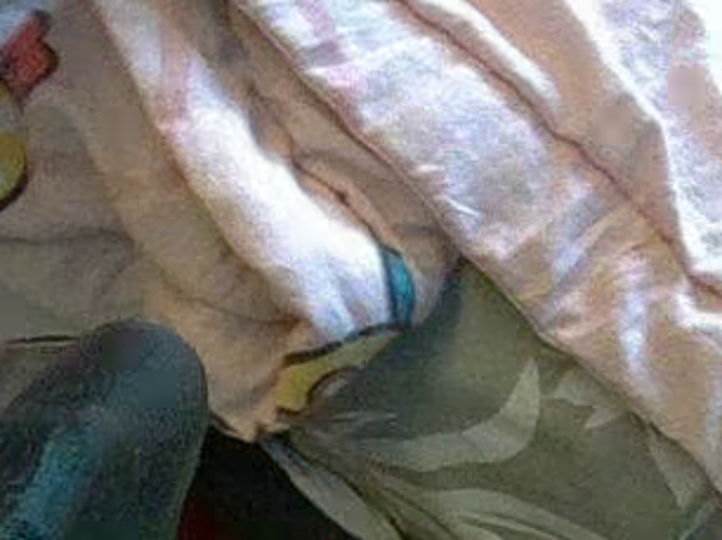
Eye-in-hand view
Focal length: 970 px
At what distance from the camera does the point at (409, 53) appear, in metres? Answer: That's 0.33 metres.
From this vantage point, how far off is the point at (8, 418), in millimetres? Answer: I'd estimate 79 millimetres.
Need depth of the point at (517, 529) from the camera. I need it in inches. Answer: Looks like 15 inches.
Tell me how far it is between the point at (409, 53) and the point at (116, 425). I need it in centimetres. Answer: 27 centimetres
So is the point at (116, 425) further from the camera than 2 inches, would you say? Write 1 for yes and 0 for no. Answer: 1
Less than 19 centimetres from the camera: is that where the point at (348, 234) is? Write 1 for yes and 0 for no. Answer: 0
